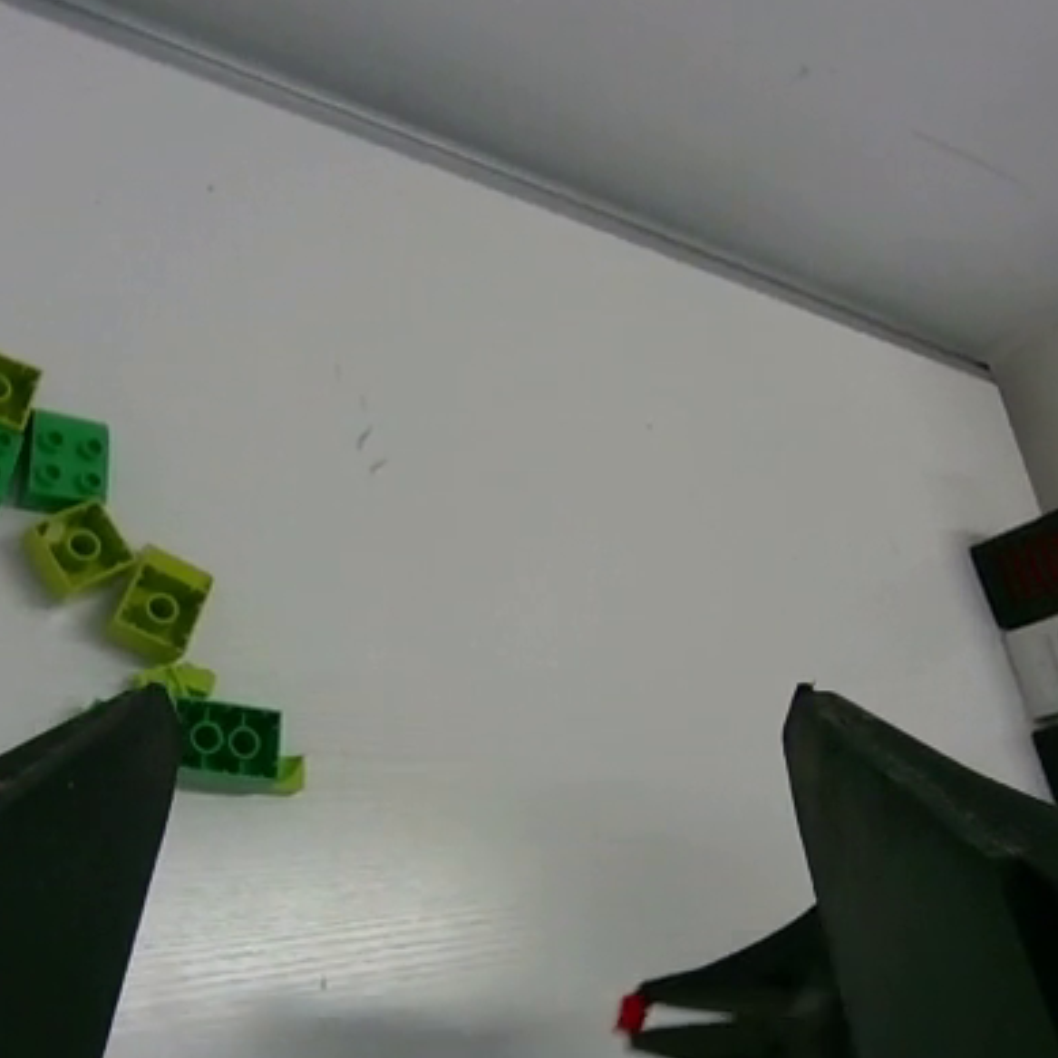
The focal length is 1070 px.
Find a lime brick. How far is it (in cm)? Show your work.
Location: (74, 548)
Opposite edges: (35, 570), (115, 530)
Apparent size = √((115 - 35)² + (570 - 530)²) = 89 px
Real size ≈ 3.6 cm
Distance = focal length × real size / apparent size = 1070 × 3.6 / 89 = 43.3 cm
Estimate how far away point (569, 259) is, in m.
0.739
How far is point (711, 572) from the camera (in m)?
0.699
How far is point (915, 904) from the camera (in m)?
0.103
